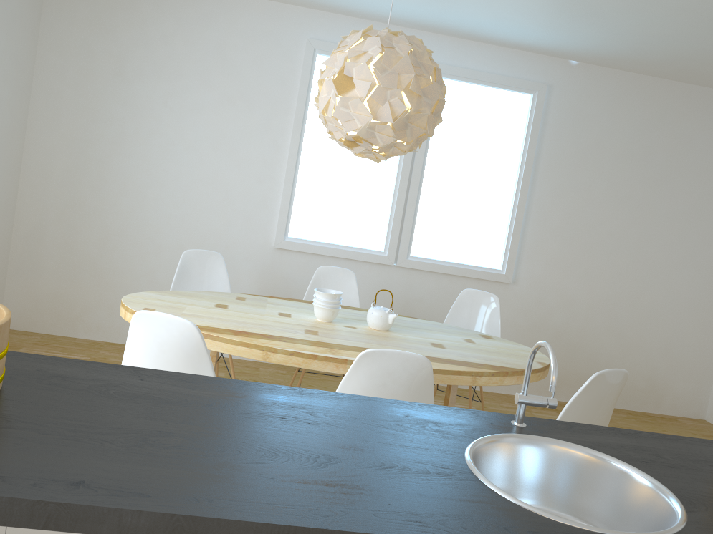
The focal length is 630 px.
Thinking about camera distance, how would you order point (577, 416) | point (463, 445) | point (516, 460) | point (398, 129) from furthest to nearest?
point (398, 129), point (577, 416), point (516, 460), point (463, 445)

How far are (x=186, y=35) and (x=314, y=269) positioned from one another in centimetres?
197

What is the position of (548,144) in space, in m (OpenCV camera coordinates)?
(1.51, -0.97, 4.94)

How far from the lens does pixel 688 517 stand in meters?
1.15

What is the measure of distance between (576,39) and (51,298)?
4.20 metres

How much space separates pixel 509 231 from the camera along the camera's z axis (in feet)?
16.3

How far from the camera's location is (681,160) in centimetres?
507

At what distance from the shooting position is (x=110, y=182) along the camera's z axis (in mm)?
4645

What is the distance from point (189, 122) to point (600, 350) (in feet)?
12.2

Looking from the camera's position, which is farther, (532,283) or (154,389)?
(532,283)

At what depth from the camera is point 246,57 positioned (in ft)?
15.1

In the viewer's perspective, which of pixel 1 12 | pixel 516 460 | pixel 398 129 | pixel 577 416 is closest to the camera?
pixel 516 460

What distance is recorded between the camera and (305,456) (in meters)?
1.14

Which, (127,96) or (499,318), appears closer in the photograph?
(499,318)

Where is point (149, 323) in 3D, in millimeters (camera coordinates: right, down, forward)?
(-719, 197, 2222)

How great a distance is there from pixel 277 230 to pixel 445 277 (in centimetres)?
136

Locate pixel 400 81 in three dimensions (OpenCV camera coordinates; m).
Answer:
(0.20, -0.83, 2.79)

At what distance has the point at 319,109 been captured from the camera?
2966 millimetres

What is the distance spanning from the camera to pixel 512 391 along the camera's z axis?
5.19m

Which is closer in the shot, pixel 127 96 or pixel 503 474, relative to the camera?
pixel 503 474

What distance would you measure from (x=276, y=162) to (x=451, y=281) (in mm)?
1644

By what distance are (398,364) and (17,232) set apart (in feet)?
11.8

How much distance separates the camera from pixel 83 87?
4.53 metres
